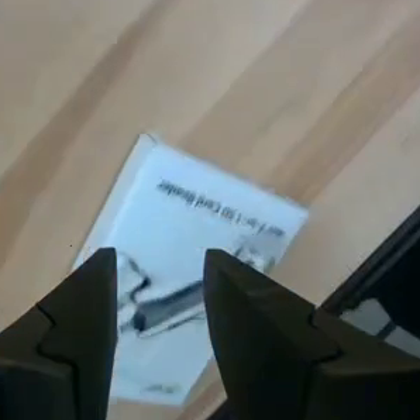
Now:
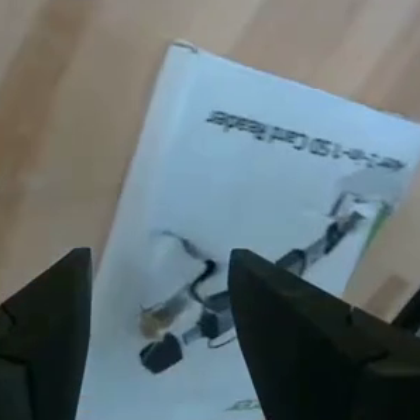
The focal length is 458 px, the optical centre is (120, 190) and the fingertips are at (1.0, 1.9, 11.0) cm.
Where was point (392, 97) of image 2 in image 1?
[285, 186]
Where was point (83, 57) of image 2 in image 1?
[83, 140]
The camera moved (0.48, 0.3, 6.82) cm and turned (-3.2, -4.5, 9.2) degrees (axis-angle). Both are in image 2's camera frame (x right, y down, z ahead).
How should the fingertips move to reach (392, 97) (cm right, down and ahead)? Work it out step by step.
In image 1: (285, 186)
Lens distortion: small
With the camera's turn undone = (285, 186) rotated by (3.2, 4.5, -9.2) degrees = (322, 130)
Shift in x = 322 - 392 = -70 px
Pixels from centre = 322 - 120 = 202 px
Depth = (focal length * move right - pixels from centre * move ahead) / shift = (458 * 0.48 - 202 * 6.82) / (-70) = (219.84 - 1377.64) / (-70) = -1157.8 / (-70) = 16.5 cm
Right of the camera = (x - centre x) * depth / focal length = (392 - 120) * 16.5 / 458 = 9.8 cm
Down from the camera = (y - centre y) * depth / focal length = (97 - 190) * 16.5 / 458 = -3.4 cm
From the fingertips = (right, down, depth) - fingertips = (9.8, -3.4, 16.5) - (1.0, 1.9, 11.0) = (8.8, -5.3, 5.5) cm
Between the fingers? no
